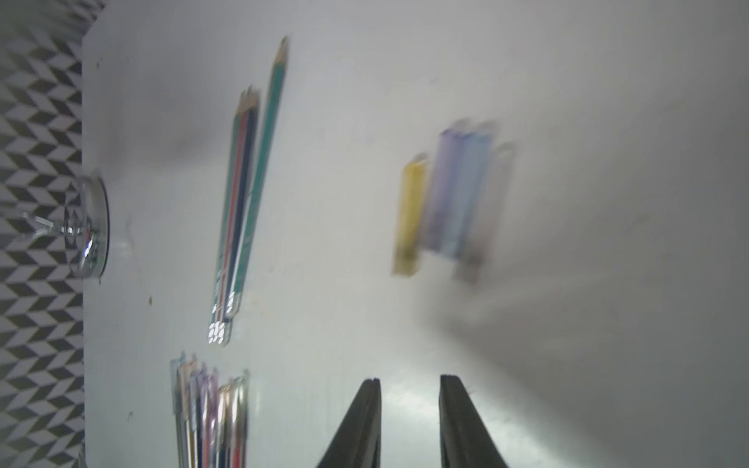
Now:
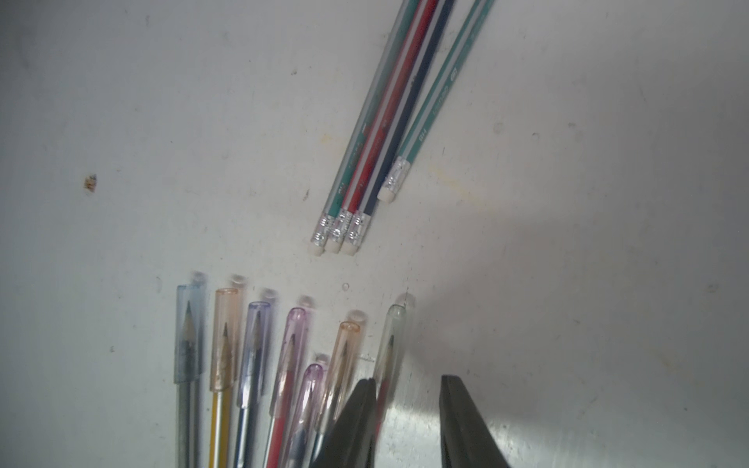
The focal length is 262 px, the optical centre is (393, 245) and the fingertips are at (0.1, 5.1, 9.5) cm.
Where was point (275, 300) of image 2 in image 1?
[206, 368]
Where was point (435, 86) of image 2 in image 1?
[243, 247]
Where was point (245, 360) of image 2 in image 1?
[193, 404]
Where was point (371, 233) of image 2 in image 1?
[232, 333]
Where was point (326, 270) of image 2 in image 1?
[219, 353]
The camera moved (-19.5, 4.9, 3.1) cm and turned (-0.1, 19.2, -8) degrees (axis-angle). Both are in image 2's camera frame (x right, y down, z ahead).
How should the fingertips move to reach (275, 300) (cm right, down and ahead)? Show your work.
In image 1: (206, 368)
Lens distortion: small
With the camera's turn undone = (206, 368) rotated by (0.1, -19.2, 8) degrees = (-3, 373)
Parallax in x = -3 − 275 = -278 px
Pixels from centre = -3 − 393 = -396 px
Depth = (focal length × move right − pixels from centre × move ahead) / parallax = (262 × (-19.5) − (-396) × 3.1) / (-278) = (-5109 − (-1227.6)) / (-278) = -3881.4 / (-278) = 14.0 cm
Right of the camera ≈ -6.4 cm
Down from the camera ≈ 2.8 cm
Offset = (right, down, depth) − fingertips = (-6.4, 2.8, 14.0) − (0.1, 5.1, 9.5) = (-6.5, -2.3, 4.5) cm
If I closed now, would that point be between the fingertips? no
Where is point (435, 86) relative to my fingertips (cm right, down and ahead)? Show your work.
In image 1: (243, 247)
Lens distortion: small
With the camera's turn undone = (243, 247) rotated by (0.1, -19.2, 8) degrees = (94, 212)
Parallax in x = 94 − 435 = -341 px
Pixels from centre = 94 − 393 = -299 px
Depth = (focal length × move right − pixels from centre × move ahead) / parallax = (262 × (-19.5) − (-299) × 3.1) / (-341) = (-5109 − (-926.9)) / (-341) = -4182.1 / (-341) = 12.3 cm
Right of the camera ≈ 2.0 cm
Down from the camera ≈ -7.0 cm
Offset = (right, down, depth) − fingertips = (2.0, -7.0, 12.3) − (0.1, 5.1, 9.5) = (1.9, -12.1, 2.8) cm
If I closed now, would that point be between the fingertips? no
